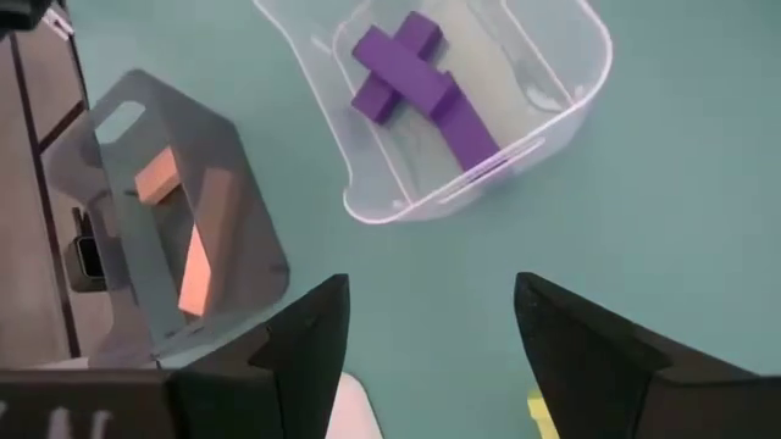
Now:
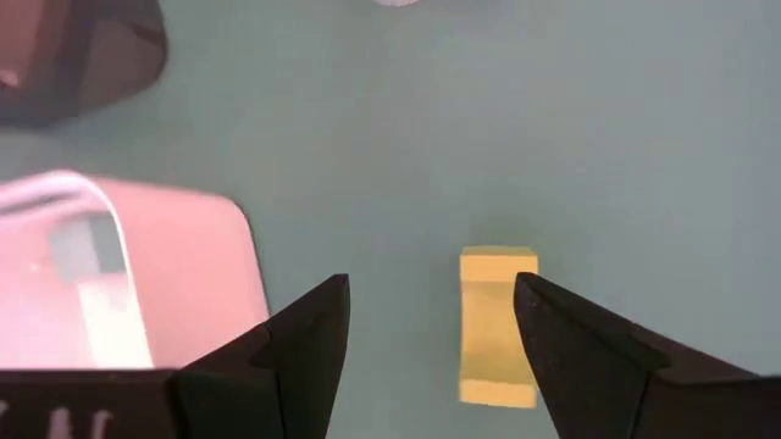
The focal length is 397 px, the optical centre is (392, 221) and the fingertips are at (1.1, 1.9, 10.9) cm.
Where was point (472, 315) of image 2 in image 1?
out of view
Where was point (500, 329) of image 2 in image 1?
out of view
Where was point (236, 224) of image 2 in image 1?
[355, 393]
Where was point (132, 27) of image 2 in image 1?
[269, 266]
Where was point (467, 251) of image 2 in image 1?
[531, 398]
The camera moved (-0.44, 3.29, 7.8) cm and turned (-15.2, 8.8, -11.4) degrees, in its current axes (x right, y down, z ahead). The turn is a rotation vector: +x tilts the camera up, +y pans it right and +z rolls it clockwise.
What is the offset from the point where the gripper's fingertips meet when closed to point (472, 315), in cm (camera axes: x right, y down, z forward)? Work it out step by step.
In image 1: out of view, so can't triangulate
Depth by eye: about 16.1 cm
Right of the camera = (x - centre x) * depth / focal length = (472 - 392) * 16.1 / 397 = 3.2 cm
Down from the camera = (y - centre y) * depth / focal length = (315 - 221) * 16.1 / 397 = 3.8 cm
Offset = (right, down, depth) - fingertips = (3.2, 3.8, 16.1) - (1.1, 1.9, 10.9) = (2.1, 1.9, 5.2) cm
Would the fingertips close on that exact spot? no
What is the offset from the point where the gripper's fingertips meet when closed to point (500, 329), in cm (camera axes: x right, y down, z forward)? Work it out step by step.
In image 1: out of view, so can't triangulate
Depth by eye: about 15.8 cm
Right of the camera = (x - centre x) * depth / focal length = (500 - 392) * 15.8 / 397 = 4.3 cm
Down from the camera = (y - centre y) * depth / focal length = (329 - 221) * 15.8 / 397 = 4.3 cm
Offset = (right, down, depth) - fingertips = (4.3, 4.3, 15.8) - (1.1, 1.9, 10.9) = (3.2, 2.4, 4.9) cm
Would the fingertips close on that exact spot? no
